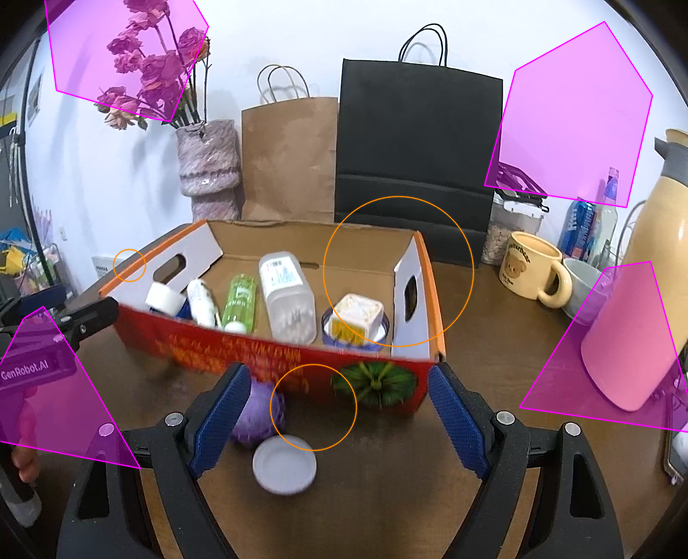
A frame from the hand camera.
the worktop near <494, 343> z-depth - 255 mm
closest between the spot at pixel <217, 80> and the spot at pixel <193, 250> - the spot at pixel <193, 250>
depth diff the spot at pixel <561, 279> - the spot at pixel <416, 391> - 105 mm
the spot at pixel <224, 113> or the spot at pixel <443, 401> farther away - the spot at pixel <224, 113>
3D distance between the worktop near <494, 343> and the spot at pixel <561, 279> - 154 mm
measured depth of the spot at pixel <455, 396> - 84 mm
